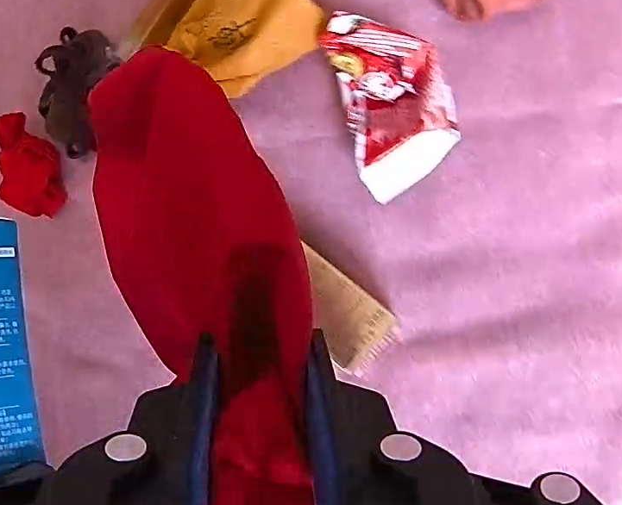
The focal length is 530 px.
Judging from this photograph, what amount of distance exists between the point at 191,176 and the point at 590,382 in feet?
0.740

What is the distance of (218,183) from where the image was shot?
4.80 inches

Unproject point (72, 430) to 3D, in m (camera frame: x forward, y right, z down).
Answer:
(0.339, -0.168, 0.132)

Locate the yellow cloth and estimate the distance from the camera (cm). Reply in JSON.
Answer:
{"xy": [248, 21], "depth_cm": 29.0}

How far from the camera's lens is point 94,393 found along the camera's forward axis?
339 millimetres

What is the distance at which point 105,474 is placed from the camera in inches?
2.72

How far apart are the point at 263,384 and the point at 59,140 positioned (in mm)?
339

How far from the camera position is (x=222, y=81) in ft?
0.966

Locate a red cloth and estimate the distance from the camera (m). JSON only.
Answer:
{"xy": [197, 189], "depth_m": 0.124}

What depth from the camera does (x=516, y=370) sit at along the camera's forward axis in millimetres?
255

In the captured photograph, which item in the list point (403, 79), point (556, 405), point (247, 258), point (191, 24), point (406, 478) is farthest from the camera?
point (191, 24)

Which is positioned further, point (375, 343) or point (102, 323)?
point (102, 323)

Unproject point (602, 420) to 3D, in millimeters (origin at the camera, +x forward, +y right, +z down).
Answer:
(235, 152, 88)

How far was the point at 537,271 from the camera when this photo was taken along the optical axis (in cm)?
26.1

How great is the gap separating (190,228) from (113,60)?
30.8 centimetres

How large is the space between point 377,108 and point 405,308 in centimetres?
10.9

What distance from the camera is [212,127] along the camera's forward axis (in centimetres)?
12.8

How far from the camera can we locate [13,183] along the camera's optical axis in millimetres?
350

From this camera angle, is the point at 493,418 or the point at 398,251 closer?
the point at 493,418
